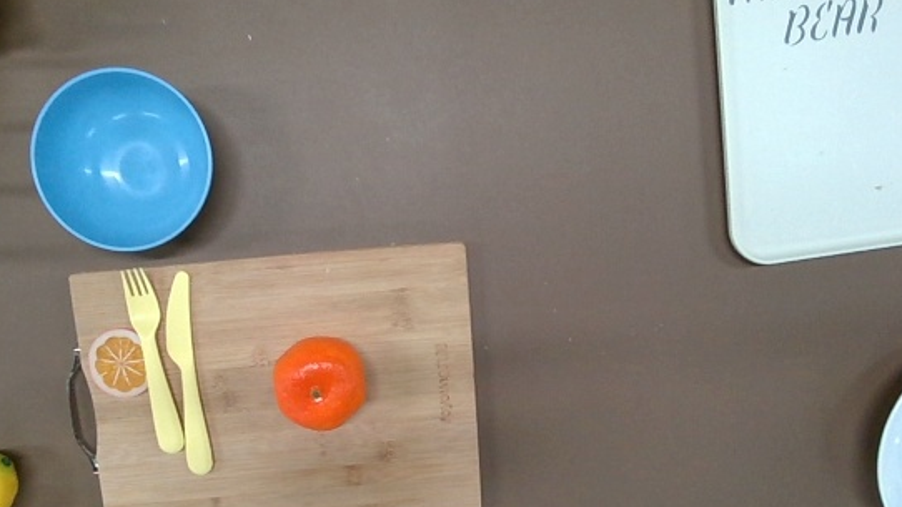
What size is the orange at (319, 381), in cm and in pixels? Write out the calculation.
Actual size ≈ 7.3 cm
Edge pixels: (319, 336), (319, 429)
Size in the image = 429 - 336 = 93 px
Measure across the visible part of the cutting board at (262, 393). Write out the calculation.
Actual size ≈ 32.4 cm
Edge pixels: (94, 407), (474, 377)
Size in the image = sqrt((474 - 94)^2 + (407 - 377)^2) = 381 px
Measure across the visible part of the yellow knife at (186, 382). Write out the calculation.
Actual size ≈ 16.6 cm
Edge pixels: (173, 280), (199, 473)
Size in the image = sqrt((199 - 173)^2 + (473 - 280)^2) = 195 px
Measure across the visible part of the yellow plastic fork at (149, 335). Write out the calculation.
Actual size ≈ 15.7 cm
Edge pixels: (135, 270), (176, 451)
Size in the image = sqrt((176 - 135)^2 + (451 - 270)^2) = 186 px
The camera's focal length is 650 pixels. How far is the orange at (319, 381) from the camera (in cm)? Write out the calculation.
Depth = focal length * actual size / size in the image = 650 * 7.3 / 93 = 51.0 cm
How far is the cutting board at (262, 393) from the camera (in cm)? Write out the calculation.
Depth = focal length * actual size / size in the image = 650 * 32.4 / 381 = 55.3 cm
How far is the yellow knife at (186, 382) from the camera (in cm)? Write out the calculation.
Depth = focal length * actual size / size in the image = 650 * 16.6 / 195 = 55.3 cm
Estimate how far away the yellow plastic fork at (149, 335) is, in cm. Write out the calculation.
Depth = focal length * actual size / size in the image = 650 * 15.7 / 186 = 54.9 cm
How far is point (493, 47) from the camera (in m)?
0.528
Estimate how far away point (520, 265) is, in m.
0.553
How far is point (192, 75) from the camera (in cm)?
52.3
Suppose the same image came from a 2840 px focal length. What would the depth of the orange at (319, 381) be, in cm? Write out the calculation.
Depth = focal length * actual size / size in the image = 2840 * 7.3 / 93 = 222.9 cm
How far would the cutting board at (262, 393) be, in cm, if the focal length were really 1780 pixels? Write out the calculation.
Depth = focal length * actual size / size in the image = 1780 * 32.4 / 381 = 151.4 cm
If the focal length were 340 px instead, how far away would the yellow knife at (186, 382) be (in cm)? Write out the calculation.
Depth = focal length * actual size / size in the image = 340 * 16.6 / 195 = 28.9 cm
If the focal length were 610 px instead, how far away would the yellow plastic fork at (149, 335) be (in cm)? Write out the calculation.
Depth = focal length * actual size / size in the image = 610 * 15.7 / 186 = 51.5 cm
